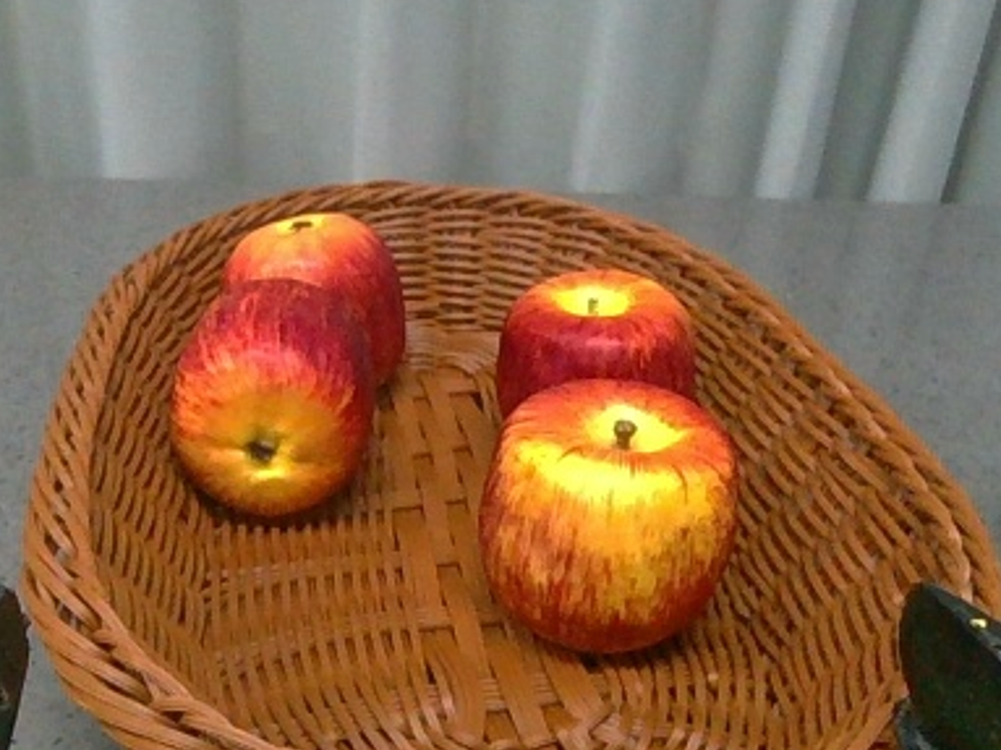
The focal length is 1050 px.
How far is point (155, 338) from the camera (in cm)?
34.8
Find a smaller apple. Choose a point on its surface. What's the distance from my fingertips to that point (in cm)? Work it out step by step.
Where the fingertips would meet: pixel (443, 603), depth ≈ 10.2 cm
Smaller apple: pixel (594, 322), depth ≈ 33.5 cm
Forward = object depth − fingertip depth = 33.5 − 10.2 = 23.3 cm
Right of the fingertips ≈ 6.9 cm
Down from the fingertips ≈ -4.1 cm
Straight-line distance = √(forward² + right² + down²) = √(23.3² + 6.9² + (-4.1)²) = 24.6 cm
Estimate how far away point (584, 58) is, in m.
0.64
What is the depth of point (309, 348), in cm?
31.7
